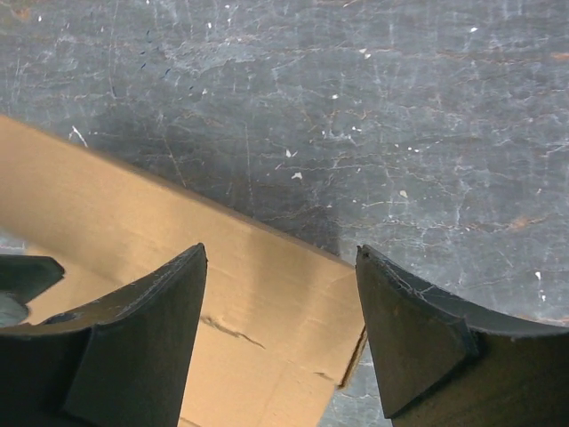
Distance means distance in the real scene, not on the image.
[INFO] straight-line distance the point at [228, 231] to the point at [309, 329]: 68 millimeters.
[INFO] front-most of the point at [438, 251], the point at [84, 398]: The point at [84, 398].
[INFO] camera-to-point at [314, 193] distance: 366 millimeters.
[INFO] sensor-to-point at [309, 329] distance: 184 millimeters.
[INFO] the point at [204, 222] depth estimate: 188 millimeters.
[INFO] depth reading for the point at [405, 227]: 361 millimeters.
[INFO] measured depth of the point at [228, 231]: 187 millimeters.
